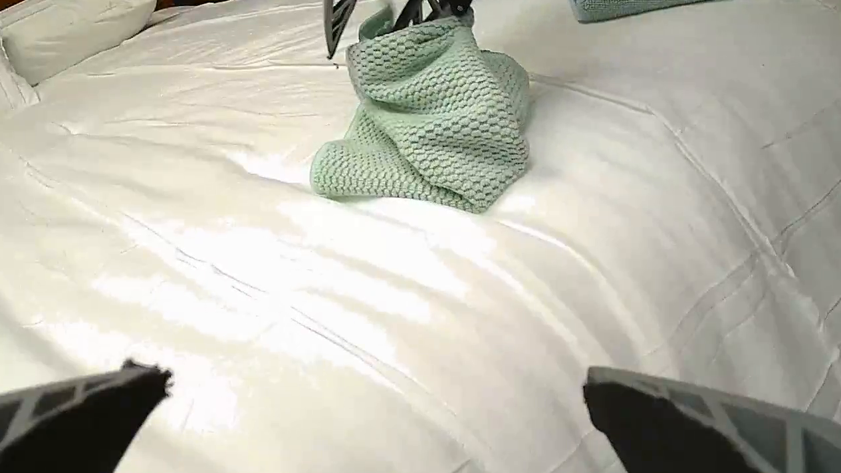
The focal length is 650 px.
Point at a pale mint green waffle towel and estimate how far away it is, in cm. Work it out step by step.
Pixel: (443, 106)
Edges: (414, 198), (442, 19)
Size in the image = √((442 − 414)² + (198 − 19)²) = 181 px
Real size ≈ 10.0 cm
Depth = focal length × real size / size in the image = 650 × 10.0 / 181 = 35.9 cm
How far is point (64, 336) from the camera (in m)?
0.316
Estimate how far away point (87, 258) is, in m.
0.391
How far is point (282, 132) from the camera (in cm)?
47.9
